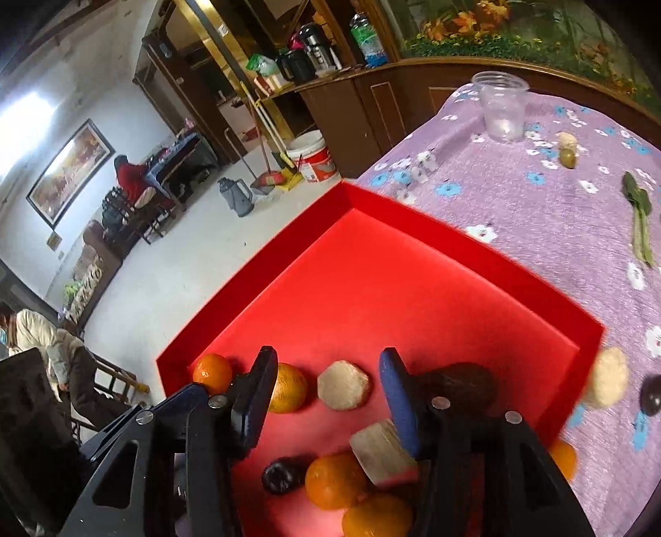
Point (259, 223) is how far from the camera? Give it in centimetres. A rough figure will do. It's about 186 centimetres away.
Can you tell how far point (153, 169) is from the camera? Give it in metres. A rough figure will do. I'd say 2.47 metres.
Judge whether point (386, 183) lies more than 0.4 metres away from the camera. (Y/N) N.
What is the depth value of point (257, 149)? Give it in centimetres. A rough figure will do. Approximately 313 centimetres.
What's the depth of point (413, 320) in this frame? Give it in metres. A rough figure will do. I'd say 0.16 metres.
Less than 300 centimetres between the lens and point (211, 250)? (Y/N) Y.
